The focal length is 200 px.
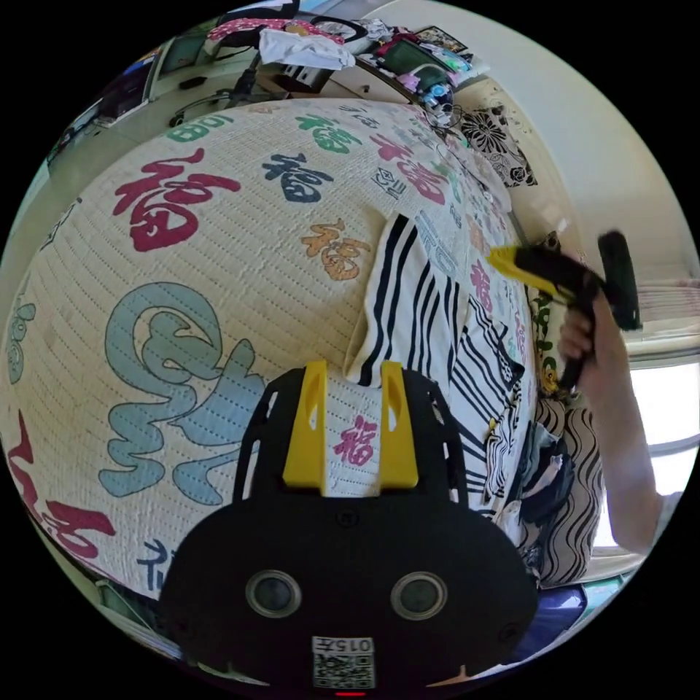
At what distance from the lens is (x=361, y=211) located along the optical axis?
0.650 ft

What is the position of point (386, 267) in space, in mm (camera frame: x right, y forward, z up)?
(37, 204, 96)

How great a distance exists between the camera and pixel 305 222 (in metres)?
0.16

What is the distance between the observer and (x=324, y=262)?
16.9 centimetres

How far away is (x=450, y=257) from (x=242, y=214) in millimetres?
324

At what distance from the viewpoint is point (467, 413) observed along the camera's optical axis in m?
0.29

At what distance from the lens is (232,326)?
0.13 m

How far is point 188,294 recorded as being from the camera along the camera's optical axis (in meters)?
0.11

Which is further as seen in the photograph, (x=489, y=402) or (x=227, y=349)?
(x=489, y=402)

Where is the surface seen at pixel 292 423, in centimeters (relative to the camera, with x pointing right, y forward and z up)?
(-2.5, 8.0, -2.7)

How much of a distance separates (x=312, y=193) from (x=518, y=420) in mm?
672

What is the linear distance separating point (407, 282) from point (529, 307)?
1.10m

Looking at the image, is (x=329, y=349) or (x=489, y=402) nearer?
(x=329, y=349)

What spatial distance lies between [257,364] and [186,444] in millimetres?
78

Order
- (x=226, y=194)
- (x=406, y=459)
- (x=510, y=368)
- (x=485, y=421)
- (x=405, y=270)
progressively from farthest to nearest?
(x=510, y=368)
(x=485, y=421)
(x=405, y=270)
(x=226, y=194)
(x=406, y=459)

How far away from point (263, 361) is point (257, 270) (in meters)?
0.07

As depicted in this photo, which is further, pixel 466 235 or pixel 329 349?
pixel 466 235

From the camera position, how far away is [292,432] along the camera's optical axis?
7.7 cm

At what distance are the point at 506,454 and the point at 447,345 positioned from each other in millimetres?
434

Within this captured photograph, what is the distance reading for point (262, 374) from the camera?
0.453 ft

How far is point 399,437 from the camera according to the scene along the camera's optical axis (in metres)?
0.07

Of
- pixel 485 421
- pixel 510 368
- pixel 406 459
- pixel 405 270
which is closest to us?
pixel 406 459

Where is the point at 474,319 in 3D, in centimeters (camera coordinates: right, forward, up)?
(22.1, 32.8, 7.0)
